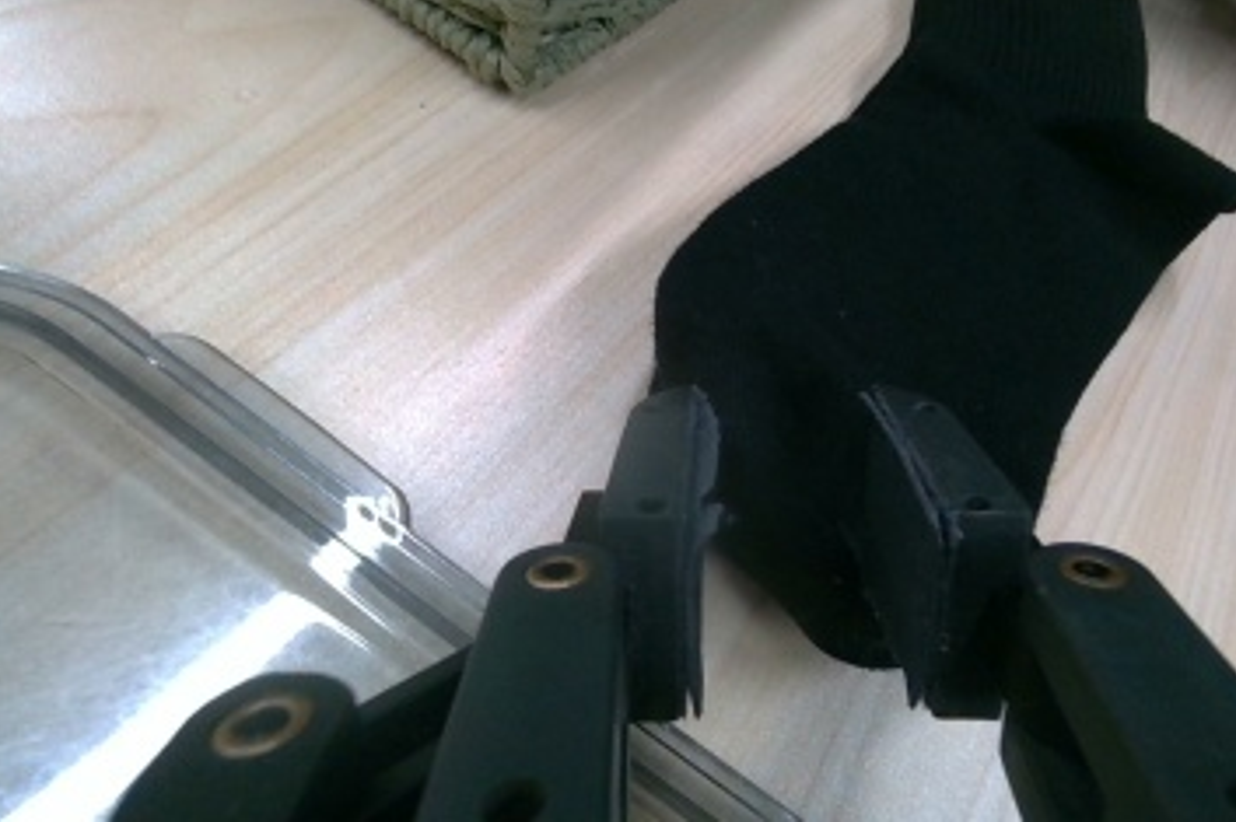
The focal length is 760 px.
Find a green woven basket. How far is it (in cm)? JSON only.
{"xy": [523, 29], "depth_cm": 14.0}
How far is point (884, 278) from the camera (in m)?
0.149
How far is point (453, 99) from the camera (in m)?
0.150
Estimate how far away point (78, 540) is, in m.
0.095
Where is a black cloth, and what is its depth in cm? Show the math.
Position in the image: (936, 260)
Edge pixels: (799, 154), (1073, 404)
Span in the image = sqrt((1073 - 799)^2 + (404 - 154)^2) = 371 px
Real span ≈ 8.0 cm
Distance from the camera = focal length * real span / span in the image = 760 * 8.0 / 371 = 16.4 cm
